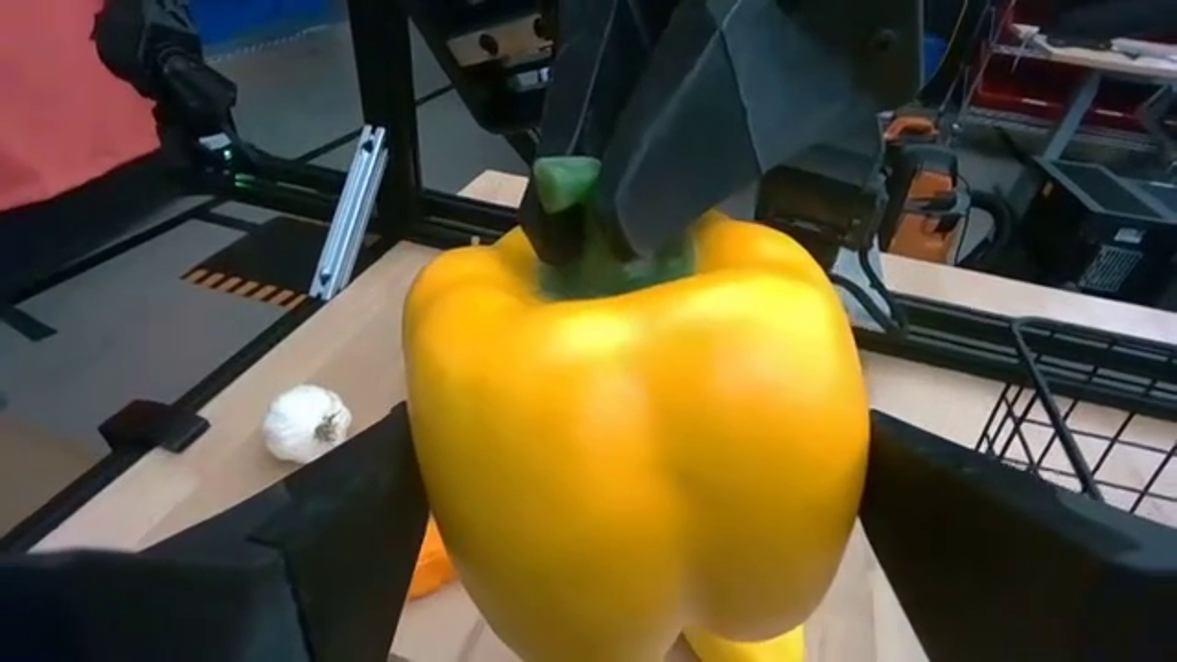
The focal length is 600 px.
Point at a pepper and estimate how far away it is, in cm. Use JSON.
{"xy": [639, 416], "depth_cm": 7.7}
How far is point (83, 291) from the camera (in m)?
1.76
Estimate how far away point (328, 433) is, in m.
0.34
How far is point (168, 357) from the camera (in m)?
1.57
